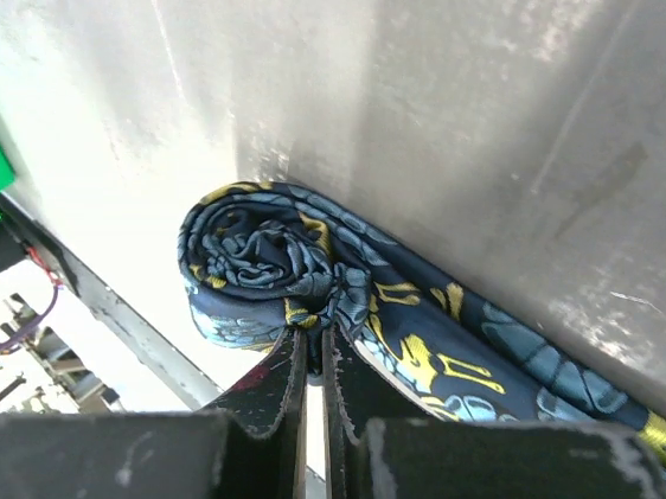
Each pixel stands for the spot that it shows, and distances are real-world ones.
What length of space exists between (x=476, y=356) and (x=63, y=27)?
20.4 cm

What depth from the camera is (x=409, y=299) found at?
0.130 meters

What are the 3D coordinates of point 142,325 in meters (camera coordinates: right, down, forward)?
(-0.169, 0.068, 0.410)

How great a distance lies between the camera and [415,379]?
0.457 feet

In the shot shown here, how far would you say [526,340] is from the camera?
11.8 centimetres

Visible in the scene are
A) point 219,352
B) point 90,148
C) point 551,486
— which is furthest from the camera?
point 219,352

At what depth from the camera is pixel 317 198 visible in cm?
14.0

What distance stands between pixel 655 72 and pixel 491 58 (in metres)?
0.027

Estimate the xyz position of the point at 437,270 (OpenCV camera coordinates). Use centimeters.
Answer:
(2.9, 0.6, 12.7)

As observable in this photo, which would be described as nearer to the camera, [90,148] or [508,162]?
[508,162]

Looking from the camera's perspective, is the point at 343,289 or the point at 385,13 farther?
the point at 343,289

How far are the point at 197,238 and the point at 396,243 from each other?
5.9 centimetres

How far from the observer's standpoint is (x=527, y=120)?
0.089m

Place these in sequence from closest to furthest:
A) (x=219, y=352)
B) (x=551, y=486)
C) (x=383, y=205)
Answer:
(x=551, y=486) < (x=383, y=205) < (x=219, y=352)

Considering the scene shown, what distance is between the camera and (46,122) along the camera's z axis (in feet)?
0.894

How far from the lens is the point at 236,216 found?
0.468 ft

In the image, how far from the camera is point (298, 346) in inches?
4.44

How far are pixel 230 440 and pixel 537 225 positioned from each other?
0.087 m

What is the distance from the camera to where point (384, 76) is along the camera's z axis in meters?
0.105

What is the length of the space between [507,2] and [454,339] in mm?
81

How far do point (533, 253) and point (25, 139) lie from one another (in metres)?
0.347

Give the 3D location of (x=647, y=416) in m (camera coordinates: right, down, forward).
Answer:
(0.073, 0.039, 0.107)

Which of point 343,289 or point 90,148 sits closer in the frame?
point 343,289
